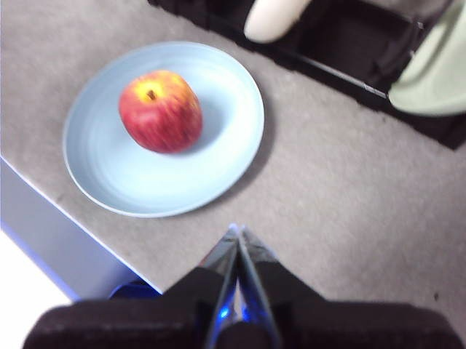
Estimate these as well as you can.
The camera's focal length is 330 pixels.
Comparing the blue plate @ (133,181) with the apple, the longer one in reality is the blue plate.
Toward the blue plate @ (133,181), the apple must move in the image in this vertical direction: down.
